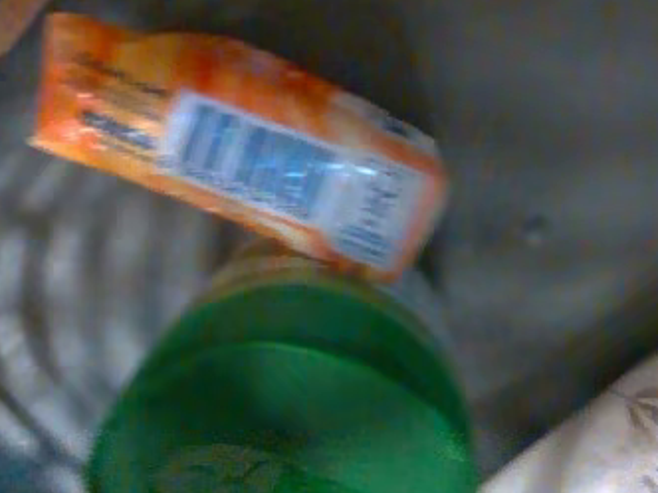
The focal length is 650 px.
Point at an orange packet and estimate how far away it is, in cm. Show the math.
Location: (181, 111)
Endpoints: (45, 57), (439, 214)
Apparent size = sqrt((439 - 45)^2 + (214 - 57)^2) = 424 px
True size ≈ 7.4 cm
Depth = focal length * true size / apparent size = 650 * 7.4 / 424 = 11.3 cm
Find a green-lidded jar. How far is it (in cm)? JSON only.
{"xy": [282, 480], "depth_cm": 10.1}
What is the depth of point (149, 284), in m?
0.182
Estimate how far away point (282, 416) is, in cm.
9.7
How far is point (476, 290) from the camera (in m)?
0.171
